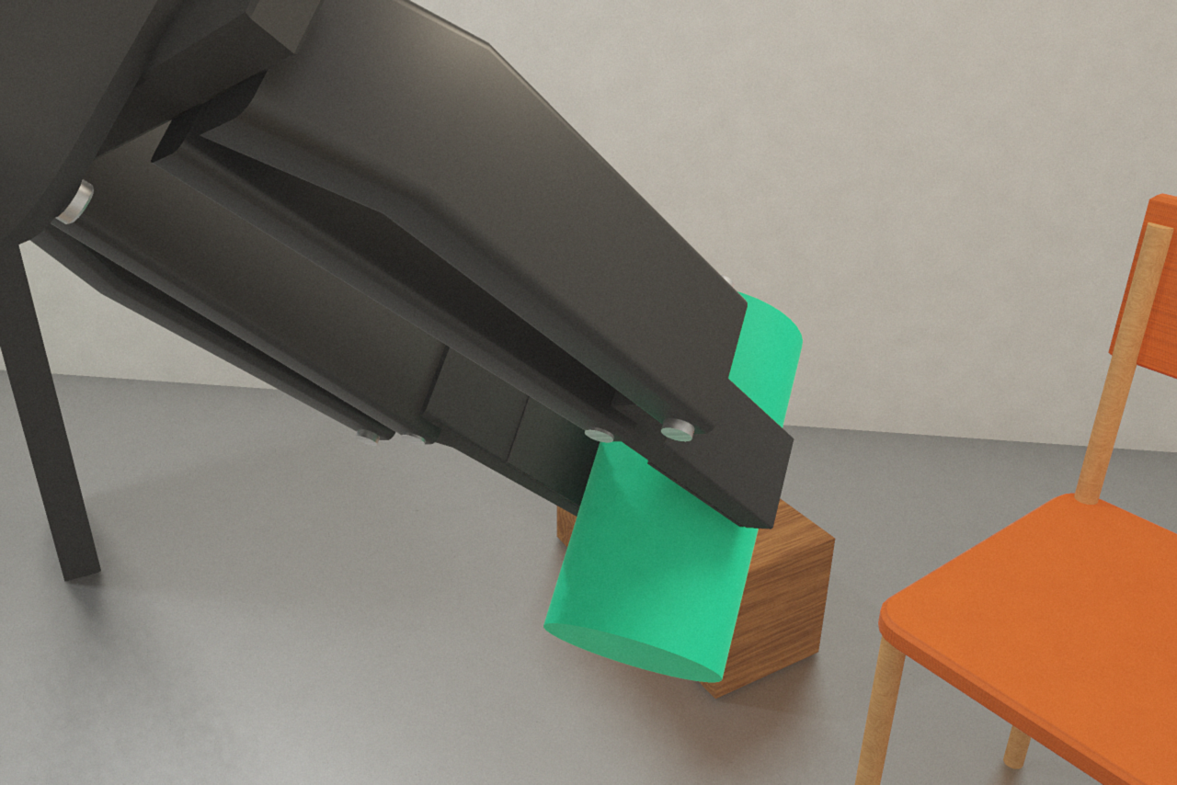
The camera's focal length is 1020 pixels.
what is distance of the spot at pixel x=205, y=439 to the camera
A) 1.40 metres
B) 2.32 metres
B) 2.32 metres
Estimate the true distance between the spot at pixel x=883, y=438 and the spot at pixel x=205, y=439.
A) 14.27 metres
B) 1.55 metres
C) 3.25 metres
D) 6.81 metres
B) 1.55 metres
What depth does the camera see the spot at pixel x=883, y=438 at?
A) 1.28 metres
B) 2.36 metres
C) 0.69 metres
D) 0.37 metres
B) 2.36 metres
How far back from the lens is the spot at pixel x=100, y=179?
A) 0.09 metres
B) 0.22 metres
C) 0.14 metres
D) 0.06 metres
C) 0.14 metres
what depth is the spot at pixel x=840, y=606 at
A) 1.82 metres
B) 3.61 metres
A) 1.82 metres
